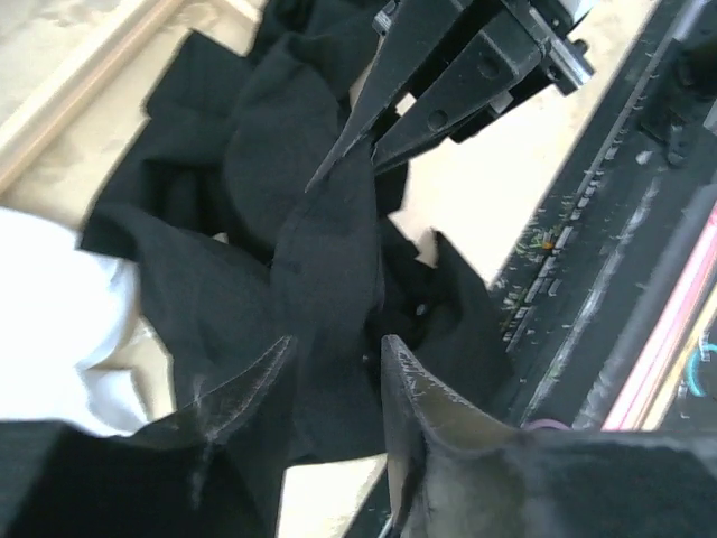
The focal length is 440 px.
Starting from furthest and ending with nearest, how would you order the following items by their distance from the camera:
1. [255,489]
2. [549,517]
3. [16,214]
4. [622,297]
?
1. [622,297]
2. [16,214]
3. [255,489]
4. [549,517]

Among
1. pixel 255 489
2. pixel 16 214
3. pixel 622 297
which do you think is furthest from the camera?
pixel 622 297

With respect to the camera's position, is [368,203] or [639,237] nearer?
[368,203]

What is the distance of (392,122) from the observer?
7.53 inches

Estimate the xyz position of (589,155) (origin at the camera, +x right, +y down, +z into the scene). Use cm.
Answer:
(25.6, -13.3, 49.0)

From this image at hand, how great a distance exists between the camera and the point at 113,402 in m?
0.37

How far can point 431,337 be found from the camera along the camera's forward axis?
36.8cm

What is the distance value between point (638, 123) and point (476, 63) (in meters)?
0.45

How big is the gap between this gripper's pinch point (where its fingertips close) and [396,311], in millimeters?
258

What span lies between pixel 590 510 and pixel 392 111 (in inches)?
7.13

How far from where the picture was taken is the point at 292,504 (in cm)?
40.6

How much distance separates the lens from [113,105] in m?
0.41

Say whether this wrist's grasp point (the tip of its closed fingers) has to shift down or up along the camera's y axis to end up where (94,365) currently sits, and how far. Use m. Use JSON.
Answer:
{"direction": "down", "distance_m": 0.058}

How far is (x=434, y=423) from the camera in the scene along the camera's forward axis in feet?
0.25

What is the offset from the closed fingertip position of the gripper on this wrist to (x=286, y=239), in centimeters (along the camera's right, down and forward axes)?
(-2.9, -4.1, 5.8)

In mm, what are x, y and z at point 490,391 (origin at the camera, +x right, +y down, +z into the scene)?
(119, 112, 409)

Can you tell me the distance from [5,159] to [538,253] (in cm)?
51.0

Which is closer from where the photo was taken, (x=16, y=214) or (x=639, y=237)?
(x=16, y=214)

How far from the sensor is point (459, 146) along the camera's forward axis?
46.5 cm

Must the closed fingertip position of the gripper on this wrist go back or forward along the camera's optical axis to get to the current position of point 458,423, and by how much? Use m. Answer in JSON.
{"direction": "back", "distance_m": 0.072}

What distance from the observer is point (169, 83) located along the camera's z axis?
0.40 metres

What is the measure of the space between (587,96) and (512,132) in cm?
10.8

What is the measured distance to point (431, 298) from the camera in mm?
404

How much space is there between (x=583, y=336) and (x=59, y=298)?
50.2cm

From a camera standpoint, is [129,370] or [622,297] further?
[622,297]

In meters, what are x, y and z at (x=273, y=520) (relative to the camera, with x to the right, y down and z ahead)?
(-0.023, 0.063, 0.111)
